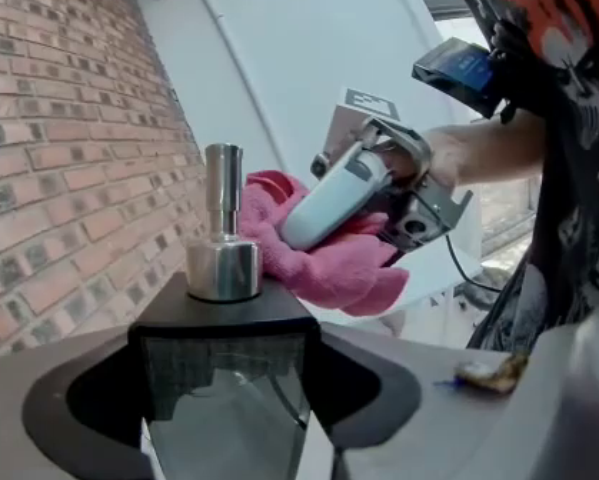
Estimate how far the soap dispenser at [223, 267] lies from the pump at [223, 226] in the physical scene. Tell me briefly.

Straight line: 0.019 m.

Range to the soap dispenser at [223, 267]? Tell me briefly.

About 0.087 m from the camera.

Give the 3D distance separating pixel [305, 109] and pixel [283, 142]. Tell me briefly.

It comes to 0.192 m.

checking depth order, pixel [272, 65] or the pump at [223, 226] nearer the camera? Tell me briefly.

The nearer one is the pump at [223, 226].

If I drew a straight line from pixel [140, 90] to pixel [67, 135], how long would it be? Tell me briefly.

Estimated: 0.471 m.

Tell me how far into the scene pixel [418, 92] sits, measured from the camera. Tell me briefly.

0.915 m or so.

